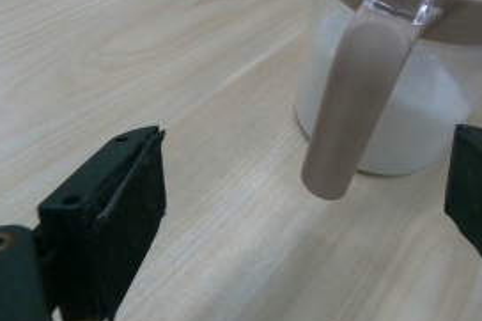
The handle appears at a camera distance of 9.7 centimeters.
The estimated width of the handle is 1.7 centimeters.
